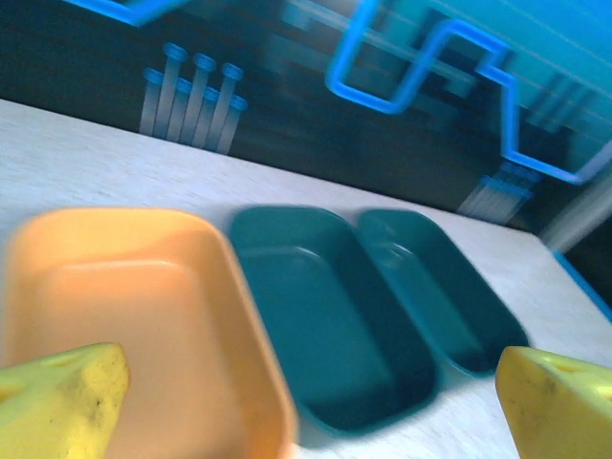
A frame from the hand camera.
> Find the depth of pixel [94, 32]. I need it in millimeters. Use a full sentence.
From where the picture was taken, pixel [94, 32] is about 432 millimeters away.
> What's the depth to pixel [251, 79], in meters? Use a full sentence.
The depth of pixel [251, 79] is 0.505 meters.
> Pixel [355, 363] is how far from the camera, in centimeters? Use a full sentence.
The distance from the camera to pixel [355, 363] is 38.0 centimeters.
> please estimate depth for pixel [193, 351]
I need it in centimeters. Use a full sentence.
The estimated depth of pixel [193, 351] from the camera is 32.0 centimeters.
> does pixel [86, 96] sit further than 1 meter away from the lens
Nope.
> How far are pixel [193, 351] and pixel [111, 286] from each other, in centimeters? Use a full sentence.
The distance separating pixel [193, 351] and pixel [111, 286] is roughly 9.5 centimeters.
